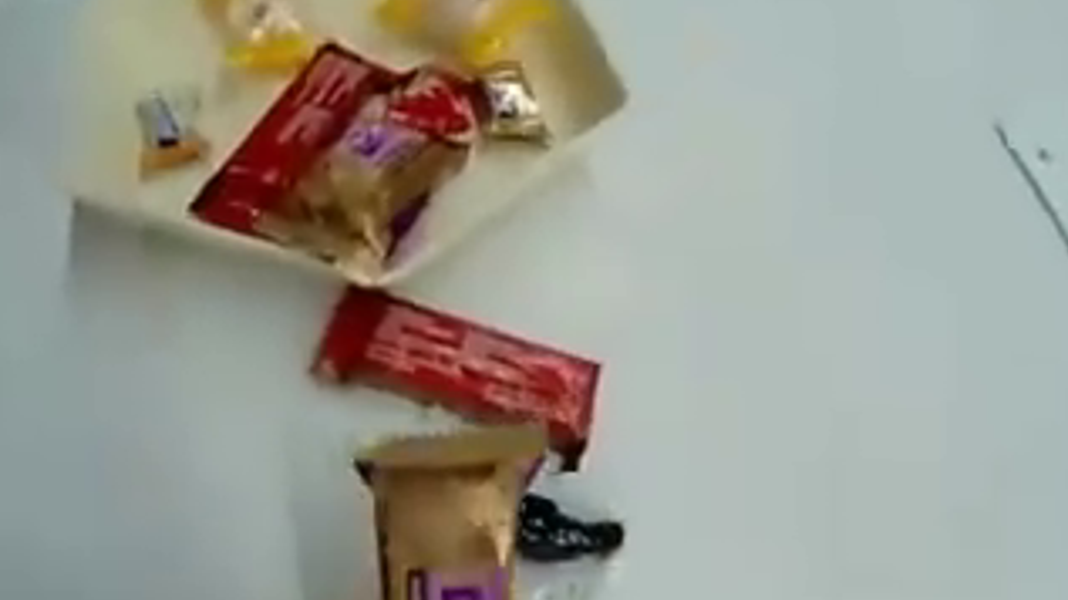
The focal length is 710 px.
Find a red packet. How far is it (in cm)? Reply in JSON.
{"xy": [395, 345], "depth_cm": 21.1}
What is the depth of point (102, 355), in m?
0.219
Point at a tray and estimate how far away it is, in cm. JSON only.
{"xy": [143, 32], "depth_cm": 26.9}
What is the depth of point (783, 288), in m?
0.244
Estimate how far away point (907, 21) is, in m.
0.347
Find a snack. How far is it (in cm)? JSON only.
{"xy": [443, 493], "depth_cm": 13.7}
